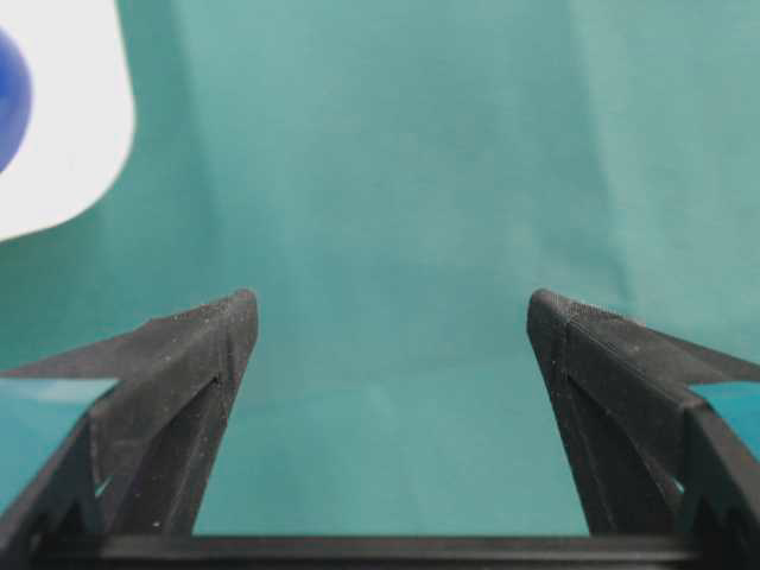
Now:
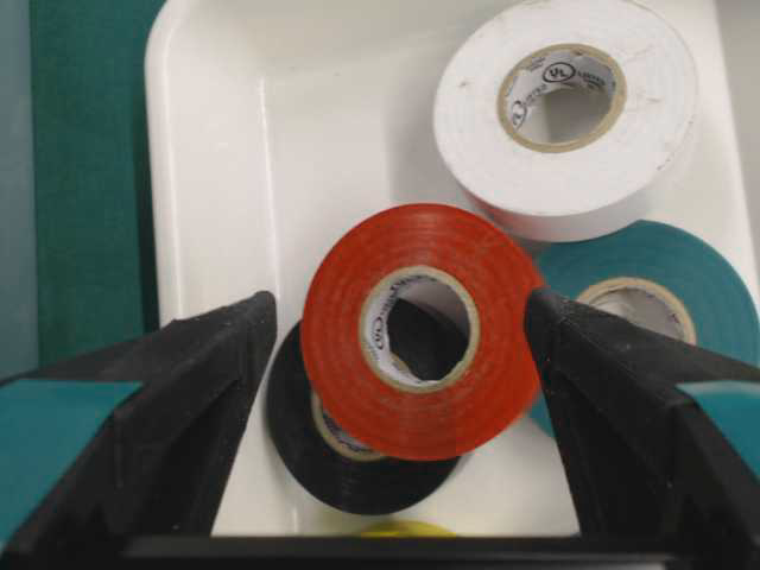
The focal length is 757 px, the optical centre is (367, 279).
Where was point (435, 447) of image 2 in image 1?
out of view
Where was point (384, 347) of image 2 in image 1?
out of view
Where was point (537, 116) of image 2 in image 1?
out of view
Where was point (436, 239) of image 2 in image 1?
out of view
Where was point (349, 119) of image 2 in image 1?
out of view
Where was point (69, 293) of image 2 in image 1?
out of view
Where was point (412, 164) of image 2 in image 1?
out of view
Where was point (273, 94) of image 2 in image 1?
out of view
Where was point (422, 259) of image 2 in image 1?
out of view
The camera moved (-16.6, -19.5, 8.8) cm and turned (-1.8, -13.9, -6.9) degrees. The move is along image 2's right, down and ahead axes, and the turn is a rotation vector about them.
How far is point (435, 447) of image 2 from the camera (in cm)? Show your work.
Same point in image 1: out of view, so can't triangulate
Estimated depth: about 20.5 cm
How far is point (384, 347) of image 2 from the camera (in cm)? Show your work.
Same point in image 1: out of view, so can't triangulate
Estimated depth: about 22.4 cm
